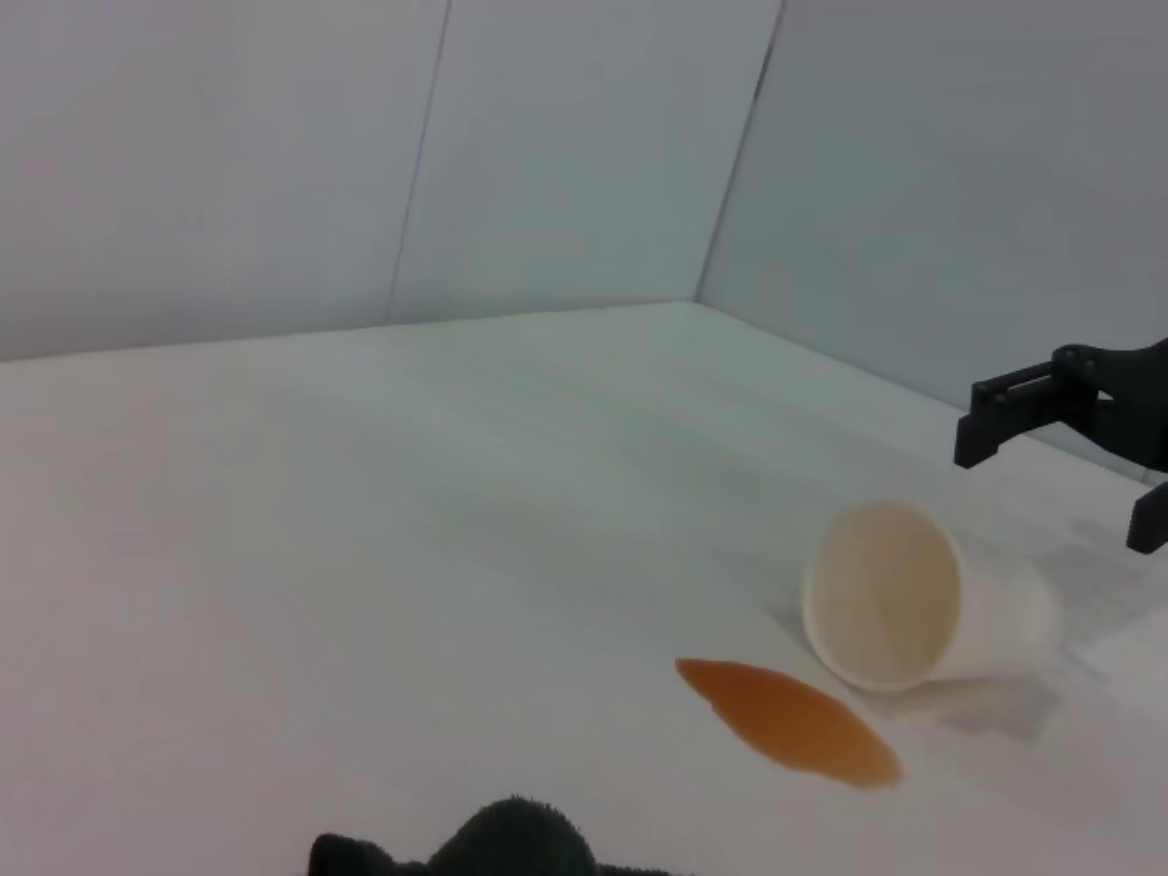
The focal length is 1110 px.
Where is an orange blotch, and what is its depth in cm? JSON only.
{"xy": [789, 721], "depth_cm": 38.3}
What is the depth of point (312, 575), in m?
0.379
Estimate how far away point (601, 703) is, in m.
0.359
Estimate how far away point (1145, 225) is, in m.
0.786
